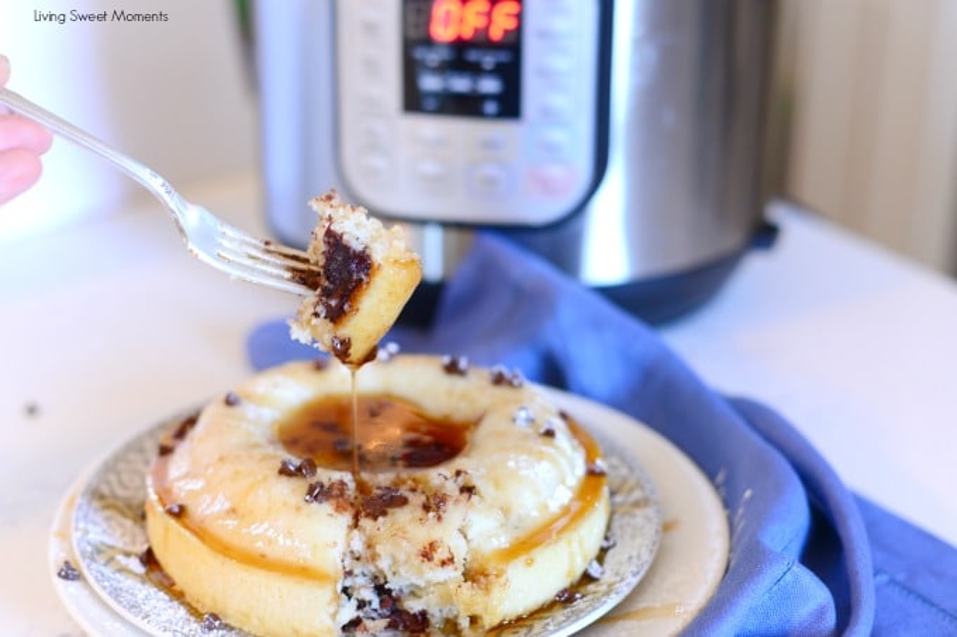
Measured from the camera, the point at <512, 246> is eighty-six centimetres away.
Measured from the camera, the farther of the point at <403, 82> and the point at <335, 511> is the point at <403, 82>.
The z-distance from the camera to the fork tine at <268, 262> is sixty-seven centimetres.
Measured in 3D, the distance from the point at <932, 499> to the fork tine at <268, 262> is thirty centimetres.
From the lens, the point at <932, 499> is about seventy-four centimetres away.
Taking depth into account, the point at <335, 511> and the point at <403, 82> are twenty-seven centimetres apart.
